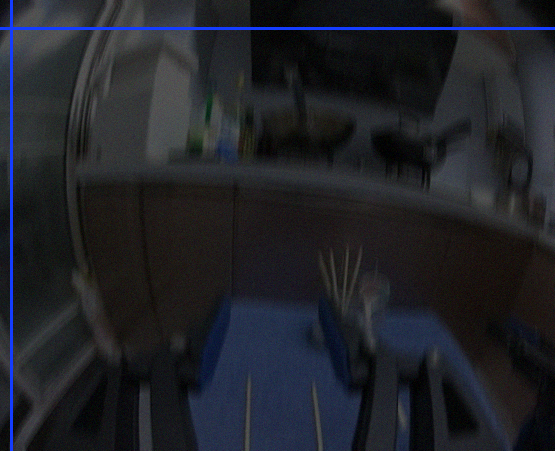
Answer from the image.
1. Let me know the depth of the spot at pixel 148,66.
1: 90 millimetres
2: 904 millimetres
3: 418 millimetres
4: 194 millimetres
3: 418 millimetres
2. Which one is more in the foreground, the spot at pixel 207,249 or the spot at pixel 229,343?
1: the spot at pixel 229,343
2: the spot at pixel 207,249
1: the spot at pixel 229,343
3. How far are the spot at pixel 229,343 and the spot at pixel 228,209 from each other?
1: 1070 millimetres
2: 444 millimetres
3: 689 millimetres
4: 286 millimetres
4: 286 millimetres
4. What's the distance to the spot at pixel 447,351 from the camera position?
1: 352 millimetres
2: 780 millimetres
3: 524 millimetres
1: 352 millimetres
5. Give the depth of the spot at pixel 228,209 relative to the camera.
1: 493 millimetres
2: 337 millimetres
1: 493 millimetres
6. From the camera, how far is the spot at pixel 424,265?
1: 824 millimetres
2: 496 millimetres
2: 496 millimetres
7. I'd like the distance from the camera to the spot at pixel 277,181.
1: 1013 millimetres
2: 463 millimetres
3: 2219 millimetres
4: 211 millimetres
2: 463 millimetres
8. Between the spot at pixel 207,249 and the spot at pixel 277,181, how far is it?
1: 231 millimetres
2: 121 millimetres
1: 231 millimetres
